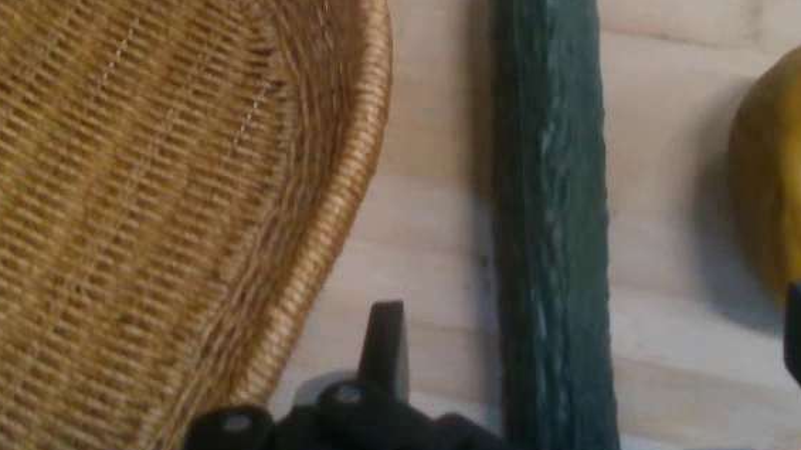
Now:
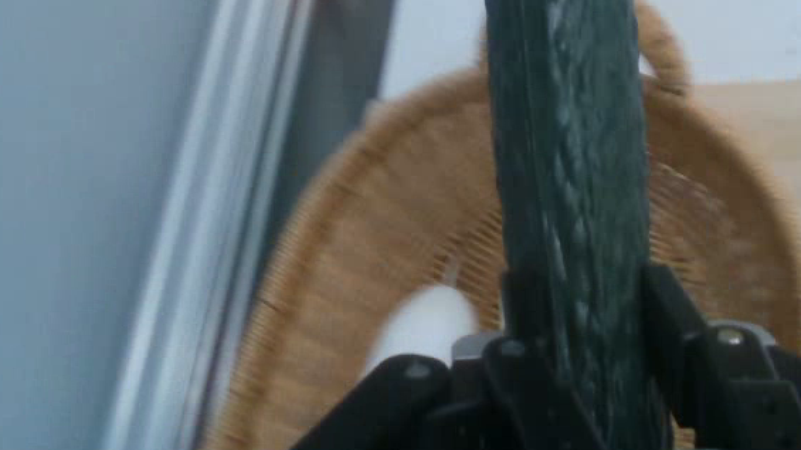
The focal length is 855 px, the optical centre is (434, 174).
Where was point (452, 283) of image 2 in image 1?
out of view
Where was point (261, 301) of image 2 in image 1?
out of view
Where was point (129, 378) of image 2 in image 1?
out of view
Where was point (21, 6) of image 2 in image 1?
out of view
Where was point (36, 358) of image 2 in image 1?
out of view
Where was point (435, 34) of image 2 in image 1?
out of view
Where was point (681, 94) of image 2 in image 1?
out of view
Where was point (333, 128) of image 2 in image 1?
out of view
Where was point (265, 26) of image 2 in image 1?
out of view
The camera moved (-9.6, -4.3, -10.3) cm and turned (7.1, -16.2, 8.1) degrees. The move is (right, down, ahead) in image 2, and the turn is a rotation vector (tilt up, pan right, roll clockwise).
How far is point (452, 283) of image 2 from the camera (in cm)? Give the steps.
Match in image 1: out of view, so can't triangulate
Depth ≈ 47.1 cm
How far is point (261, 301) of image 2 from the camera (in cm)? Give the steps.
Match in image 1: out of view, so can't triangulate
Depth ≈ 45.1 cm
